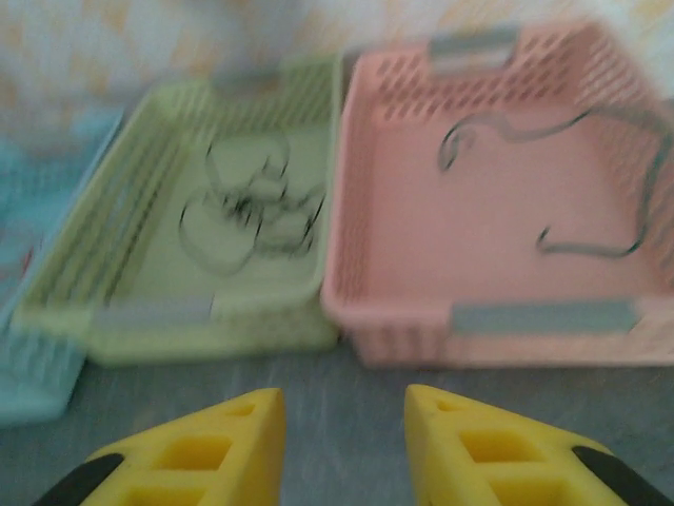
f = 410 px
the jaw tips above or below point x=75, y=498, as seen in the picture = above
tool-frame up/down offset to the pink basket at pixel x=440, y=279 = down by 8.1 cm
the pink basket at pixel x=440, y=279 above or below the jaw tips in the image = above
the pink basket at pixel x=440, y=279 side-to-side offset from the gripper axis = right by 7.3 cm
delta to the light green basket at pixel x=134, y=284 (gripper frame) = left by 18.6 cm / down by 11.5 cm / forward by 24.7 cm
